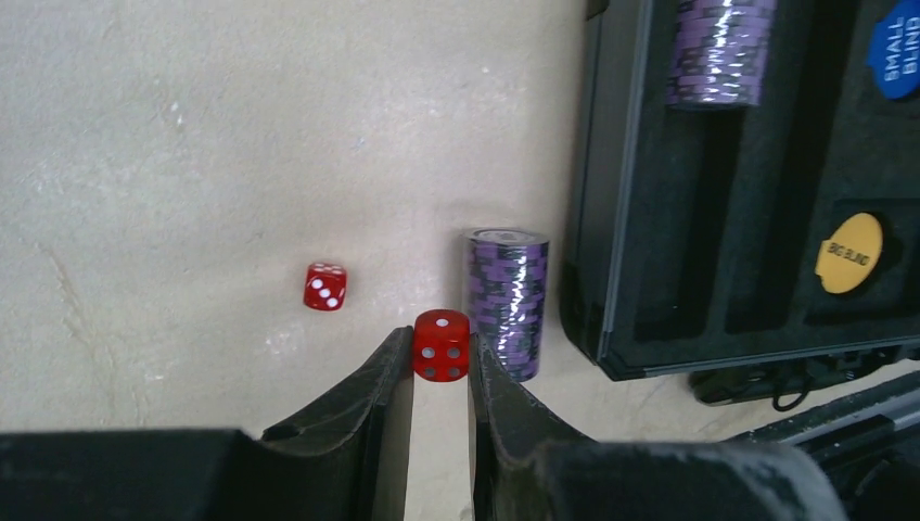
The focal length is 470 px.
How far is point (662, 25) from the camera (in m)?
0.179
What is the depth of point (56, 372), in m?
0.199
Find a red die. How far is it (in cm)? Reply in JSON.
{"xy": [327, 277], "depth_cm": 20.4}
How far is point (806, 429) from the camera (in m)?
0.356
